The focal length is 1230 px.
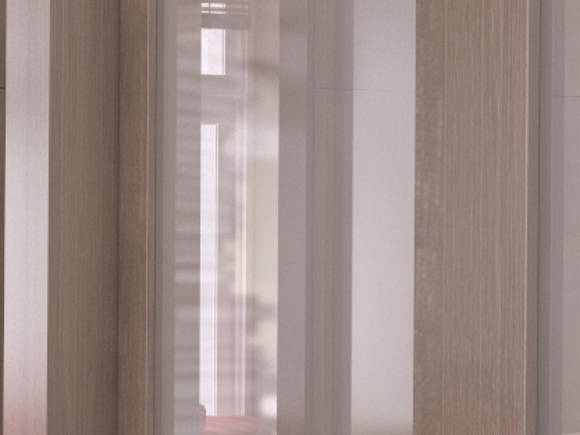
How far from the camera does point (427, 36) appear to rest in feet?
3.81

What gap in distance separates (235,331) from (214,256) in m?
0.11

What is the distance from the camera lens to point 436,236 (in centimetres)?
114

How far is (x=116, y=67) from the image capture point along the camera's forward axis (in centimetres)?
178

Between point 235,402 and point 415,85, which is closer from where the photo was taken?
point 415,85

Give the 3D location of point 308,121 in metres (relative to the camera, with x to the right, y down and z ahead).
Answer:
(0.02, -0.10, 1.36)

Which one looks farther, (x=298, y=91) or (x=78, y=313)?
(x=78, y=313)

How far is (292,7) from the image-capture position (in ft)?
4.57

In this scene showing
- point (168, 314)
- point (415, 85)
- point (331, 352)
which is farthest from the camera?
point (168, 314)

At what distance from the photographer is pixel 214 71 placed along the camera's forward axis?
1549mm

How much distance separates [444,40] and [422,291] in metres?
0.23

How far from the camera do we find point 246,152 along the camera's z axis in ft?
4.83

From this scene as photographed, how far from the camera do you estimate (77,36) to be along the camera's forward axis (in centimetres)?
175

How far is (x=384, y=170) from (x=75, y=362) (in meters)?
0.68

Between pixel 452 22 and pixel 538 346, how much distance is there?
0.92 feet

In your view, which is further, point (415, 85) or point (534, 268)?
point (415, 85)

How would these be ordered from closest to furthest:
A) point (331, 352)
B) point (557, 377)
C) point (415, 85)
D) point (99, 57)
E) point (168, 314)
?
1. point (557, 377)
2. point (415, 85)
3. point (331, 352)
4. point (168, 314)
5. point (99, 57)

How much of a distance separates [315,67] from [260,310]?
0.29 m

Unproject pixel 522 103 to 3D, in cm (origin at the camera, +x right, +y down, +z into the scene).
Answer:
(18, -9, 98)

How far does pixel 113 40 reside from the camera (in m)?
1.78

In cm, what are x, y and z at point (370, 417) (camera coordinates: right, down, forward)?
(8, 20, 124)

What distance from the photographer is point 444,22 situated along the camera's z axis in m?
1.14

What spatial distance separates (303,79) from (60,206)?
0.51 metres
